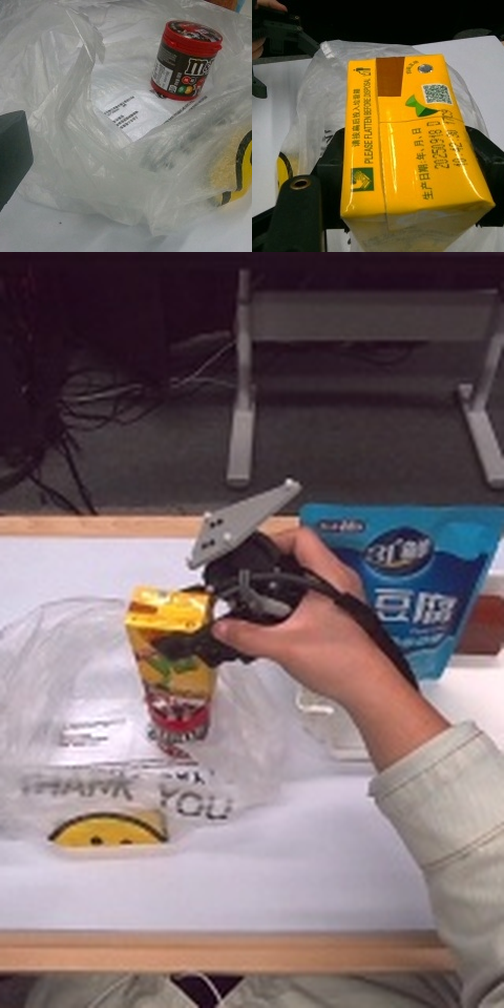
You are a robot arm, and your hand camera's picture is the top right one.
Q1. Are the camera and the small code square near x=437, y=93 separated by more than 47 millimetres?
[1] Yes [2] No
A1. [1] Yes

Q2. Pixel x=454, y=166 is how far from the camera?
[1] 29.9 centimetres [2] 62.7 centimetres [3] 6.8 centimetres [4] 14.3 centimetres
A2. [3] 6.8 centimetres

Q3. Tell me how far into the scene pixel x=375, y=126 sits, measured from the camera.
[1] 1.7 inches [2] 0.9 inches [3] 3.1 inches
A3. [3] 3.1 inches

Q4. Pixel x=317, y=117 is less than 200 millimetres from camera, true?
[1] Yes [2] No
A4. [2] No

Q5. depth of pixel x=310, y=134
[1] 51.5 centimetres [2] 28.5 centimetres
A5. [2] 28.5 centimetres

